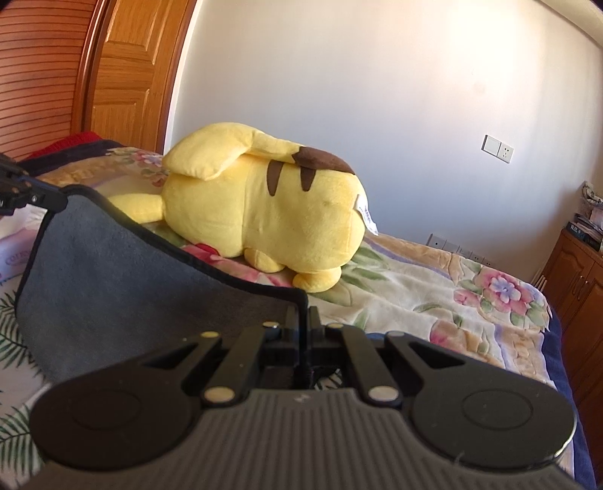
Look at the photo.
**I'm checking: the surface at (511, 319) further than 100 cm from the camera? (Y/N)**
N.

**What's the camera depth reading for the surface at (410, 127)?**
120.7 cm.

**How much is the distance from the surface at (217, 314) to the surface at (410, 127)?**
134.3 cm.

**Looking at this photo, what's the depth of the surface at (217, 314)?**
17.0 cm.

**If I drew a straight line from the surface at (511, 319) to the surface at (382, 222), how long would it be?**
98.2 cm.

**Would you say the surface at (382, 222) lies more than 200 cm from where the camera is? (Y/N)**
N.

